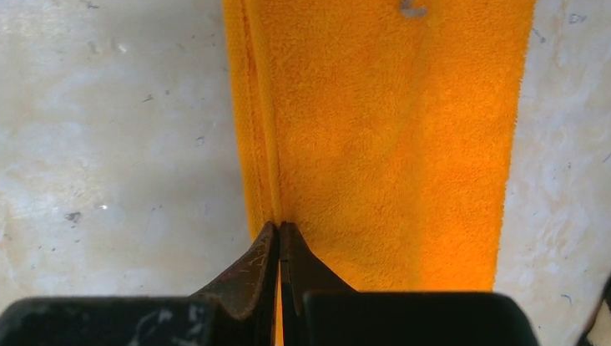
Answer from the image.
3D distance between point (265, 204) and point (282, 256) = 43mm
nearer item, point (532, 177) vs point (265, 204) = Point (265, 204)
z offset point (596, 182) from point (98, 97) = 105mm
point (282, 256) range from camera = 105mm
